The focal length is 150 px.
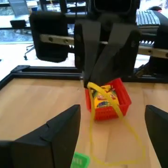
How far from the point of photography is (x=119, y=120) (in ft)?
1.329

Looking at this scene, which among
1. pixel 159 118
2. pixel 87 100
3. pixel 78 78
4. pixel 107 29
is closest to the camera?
pixel 159 118

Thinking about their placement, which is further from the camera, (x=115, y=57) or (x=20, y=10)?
(x=20, y=10)

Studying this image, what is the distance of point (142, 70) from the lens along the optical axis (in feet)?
1.642

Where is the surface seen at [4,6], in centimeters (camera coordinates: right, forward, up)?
(-158.7, 320.5, 156.0)

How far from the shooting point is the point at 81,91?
1.755 ft

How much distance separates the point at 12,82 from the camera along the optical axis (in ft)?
2.083

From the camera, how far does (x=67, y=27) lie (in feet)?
0.631

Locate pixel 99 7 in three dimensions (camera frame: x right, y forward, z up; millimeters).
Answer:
(19, 182, 92)

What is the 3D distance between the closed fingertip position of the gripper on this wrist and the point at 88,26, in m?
0.095

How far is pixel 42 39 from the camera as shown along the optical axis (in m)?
0.198

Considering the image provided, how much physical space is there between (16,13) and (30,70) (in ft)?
8.156

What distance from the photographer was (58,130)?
0.222 feet

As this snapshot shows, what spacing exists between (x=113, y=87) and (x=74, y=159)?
26.9 centimetres

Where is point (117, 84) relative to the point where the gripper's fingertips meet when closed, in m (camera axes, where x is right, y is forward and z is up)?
(0.084, 0.356, 0.019)

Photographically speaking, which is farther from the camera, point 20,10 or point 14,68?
point 20,10

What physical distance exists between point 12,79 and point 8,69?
2.162 m

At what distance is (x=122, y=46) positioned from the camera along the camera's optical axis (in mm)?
143

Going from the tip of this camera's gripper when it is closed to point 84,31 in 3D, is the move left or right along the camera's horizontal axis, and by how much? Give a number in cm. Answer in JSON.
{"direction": "left", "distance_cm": 2.0}

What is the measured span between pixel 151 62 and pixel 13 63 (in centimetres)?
292.0

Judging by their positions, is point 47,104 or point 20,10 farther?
point 20,10

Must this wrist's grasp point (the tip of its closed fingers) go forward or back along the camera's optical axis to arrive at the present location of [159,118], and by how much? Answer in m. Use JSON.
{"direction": "back", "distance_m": 0.027}

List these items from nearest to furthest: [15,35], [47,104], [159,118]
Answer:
[159,118]
[47,104]
[15,35]

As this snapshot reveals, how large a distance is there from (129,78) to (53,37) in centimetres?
40.2

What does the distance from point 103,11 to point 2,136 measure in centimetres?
40.1

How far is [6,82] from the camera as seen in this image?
2.080 feet

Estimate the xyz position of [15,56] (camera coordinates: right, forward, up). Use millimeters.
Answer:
(-1311, 3049, 536)
